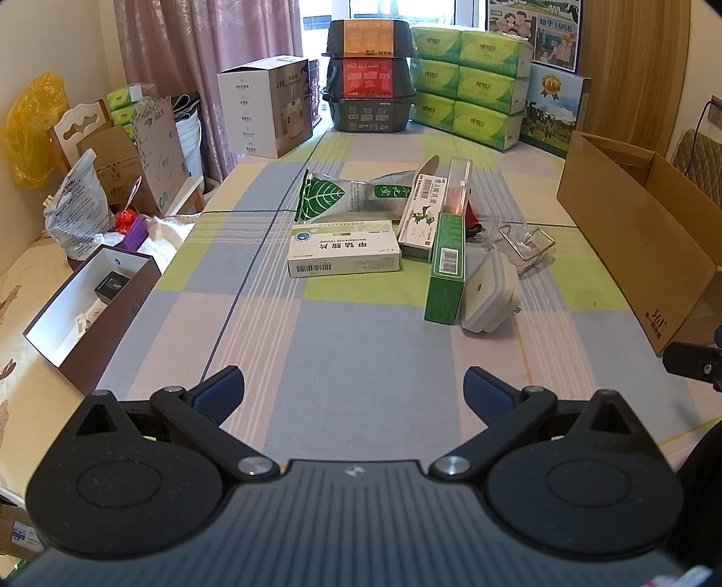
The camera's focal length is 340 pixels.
How far off is point [234, 337] from whoever took this picture? Round it. Tell me briefly.
The depth of point [234, 337] is 31 centimetres.

Tell me if point [119, 103] is beyond 70 centimetres from the camera. Answer yes or no.
Yes

Along the viewing direction, how far away is point [480, 90]? Round it. Tell me briefly.
The photo places point [480, 90] at a depth of 57 centimetres.

